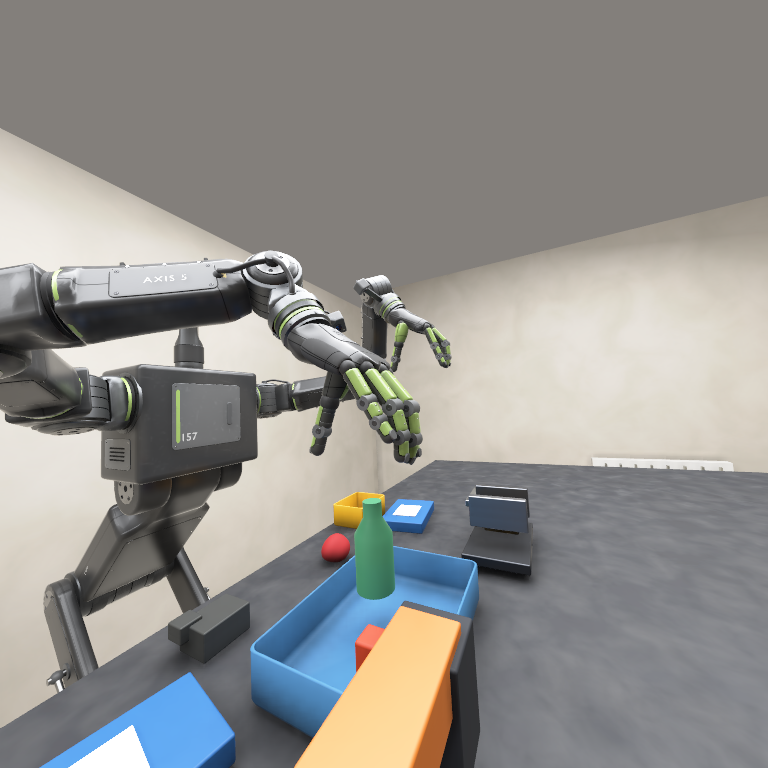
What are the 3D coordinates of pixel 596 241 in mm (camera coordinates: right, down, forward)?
(1567, -1051, 2219)

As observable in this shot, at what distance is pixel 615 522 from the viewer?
1.943 ft

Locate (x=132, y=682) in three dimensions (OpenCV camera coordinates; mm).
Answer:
(-242, 288, 290)

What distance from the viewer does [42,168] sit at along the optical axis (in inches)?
41.04

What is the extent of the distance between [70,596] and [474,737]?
1034 millimetres

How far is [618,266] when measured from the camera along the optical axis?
215.3 centimetres

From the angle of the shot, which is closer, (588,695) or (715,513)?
(588,695)

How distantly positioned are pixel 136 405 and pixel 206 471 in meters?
0.232

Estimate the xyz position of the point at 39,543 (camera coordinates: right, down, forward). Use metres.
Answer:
(-1.110, 0.514, 0.970)

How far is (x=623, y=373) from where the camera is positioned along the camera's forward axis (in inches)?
83.35

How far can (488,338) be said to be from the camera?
2.541 meters

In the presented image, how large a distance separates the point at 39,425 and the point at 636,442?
2.811 m

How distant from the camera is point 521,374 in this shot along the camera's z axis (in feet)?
7.923

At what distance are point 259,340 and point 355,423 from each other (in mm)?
1175

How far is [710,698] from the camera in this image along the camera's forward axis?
9.73 inches

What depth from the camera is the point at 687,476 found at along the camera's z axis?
87.9 cm

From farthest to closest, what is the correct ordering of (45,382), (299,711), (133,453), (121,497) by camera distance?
1. (121,497)
2. (133,453)
3. (45,382)
4. (299,711)

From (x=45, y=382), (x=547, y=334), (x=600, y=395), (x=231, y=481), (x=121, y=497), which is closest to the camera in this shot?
(x=45, y=382)

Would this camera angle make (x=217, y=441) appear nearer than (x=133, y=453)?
No

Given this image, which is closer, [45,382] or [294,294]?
[294,294]

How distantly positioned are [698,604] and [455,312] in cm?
250.3

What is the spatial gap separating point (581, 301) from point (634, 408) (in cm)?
84.3

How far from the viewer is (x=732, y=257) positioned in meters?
1.890
